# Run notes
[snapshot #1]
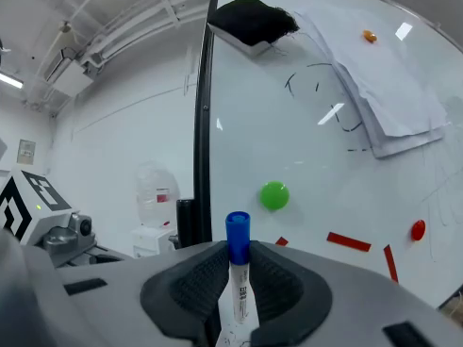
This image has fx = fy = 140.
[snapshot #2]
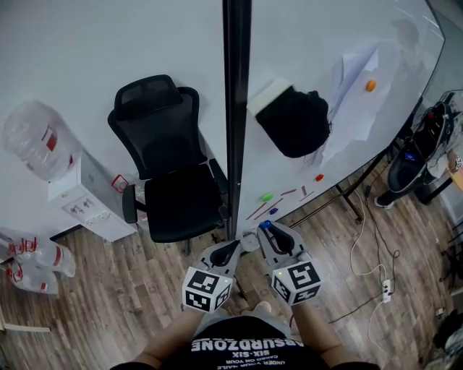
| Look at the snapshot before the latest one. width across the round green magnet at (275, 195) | 1.2 in. |
